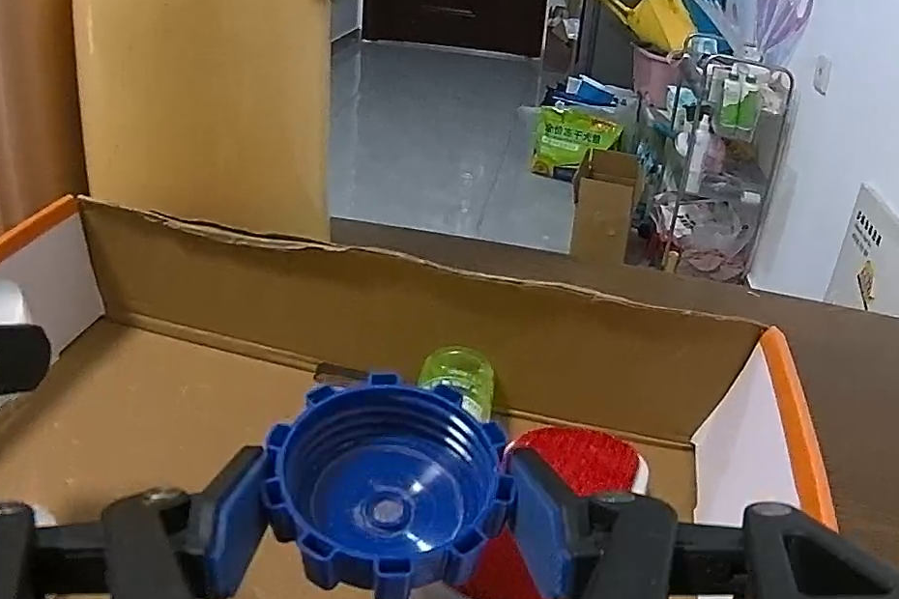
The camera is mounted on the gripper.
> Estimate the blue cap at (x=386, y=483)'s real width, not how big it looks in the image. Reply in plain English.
4.5 cm
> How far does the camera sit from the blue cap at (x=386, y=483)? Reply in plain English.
I'd say 14.3 cm.
